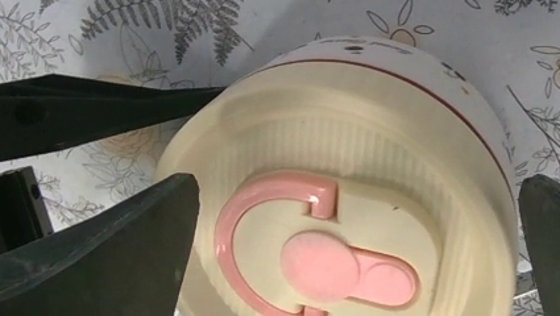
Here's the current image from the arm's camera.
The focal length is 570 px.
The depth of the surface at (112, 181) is 28 cm.
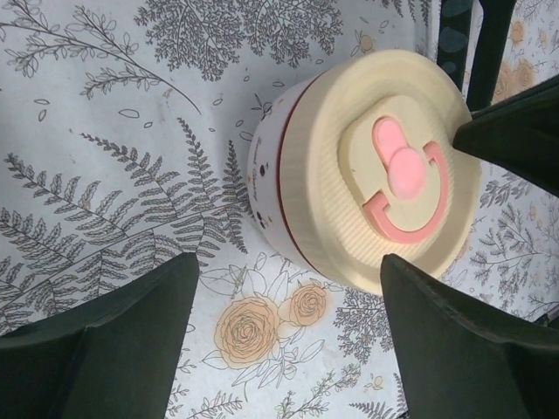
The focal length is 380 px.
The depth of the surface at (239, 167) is 20 cm.
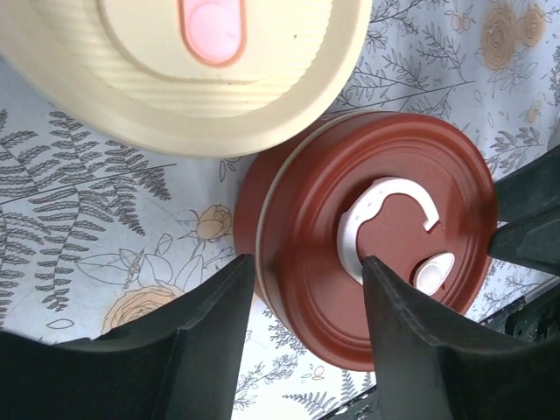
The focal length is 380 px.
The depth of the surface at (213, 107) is 11 cm.
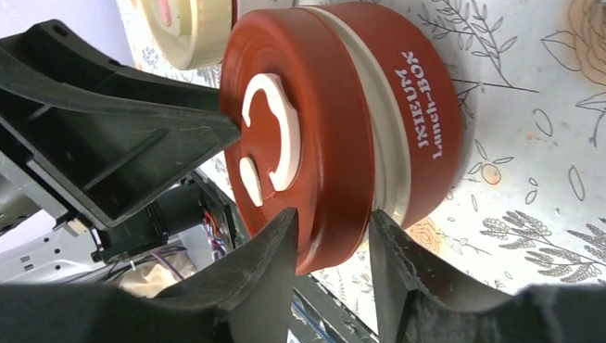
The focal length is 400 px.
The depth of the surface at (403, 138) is 15 cm.
